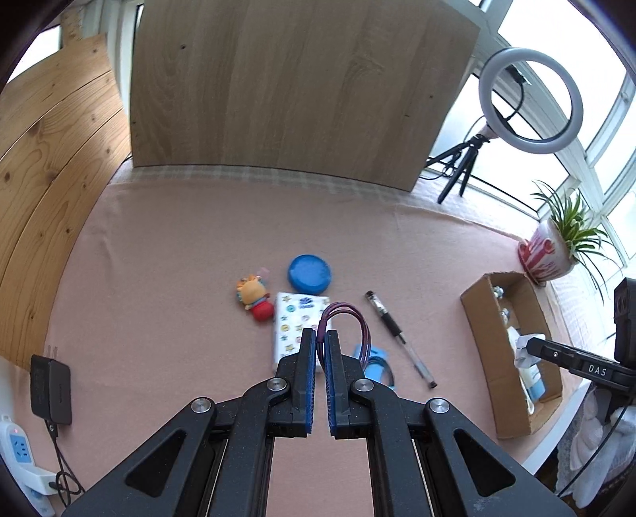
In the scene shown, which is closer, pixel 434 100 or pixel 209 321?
pixel 209 321

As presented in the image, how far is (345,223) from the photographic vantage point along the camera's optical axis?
1.183 ft

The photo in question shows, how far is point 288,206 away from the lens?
349 millimetres

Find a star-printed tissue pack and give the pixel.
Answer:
(296, 326)

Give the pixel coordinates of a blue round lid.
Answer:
(309, 274)

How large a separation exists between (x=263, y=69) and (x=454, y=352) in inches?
19.29

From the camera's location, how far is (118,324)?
191 millimetres

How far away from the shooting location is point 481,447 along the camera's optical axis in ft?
0.136

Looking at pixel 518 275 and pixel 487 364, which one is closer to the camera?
pixel 487 364

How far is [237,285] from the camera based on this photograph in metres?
0.259

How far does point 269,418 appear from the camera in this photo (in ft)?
0.203

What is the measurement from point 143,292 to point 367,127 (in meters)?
0.413

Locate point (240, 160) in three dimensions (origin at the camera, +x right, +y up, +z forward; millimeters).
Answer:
(-133, 187, 370)

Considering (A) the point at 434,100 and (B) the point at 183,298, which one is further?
(A) the point at 434,100

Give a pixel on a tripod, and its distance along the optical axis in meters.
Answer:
[471, 154], 0.427 meters

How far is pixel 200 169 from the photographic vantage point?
0.351m

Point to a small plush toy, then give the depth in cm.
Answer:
(254, 298), 24.2 cm

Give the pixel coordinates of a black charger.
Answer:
(52, 390)

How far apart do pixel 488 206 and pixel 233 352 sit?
2.567 feet

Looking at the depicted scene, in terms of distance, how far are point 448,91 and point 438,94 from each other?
26mm

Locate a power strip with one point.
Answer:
(20, 449)

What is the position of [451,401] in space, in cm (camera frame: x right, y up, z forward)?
(16.8, -16.5, 24.6)

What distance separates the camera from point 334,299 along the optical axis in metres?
0.284
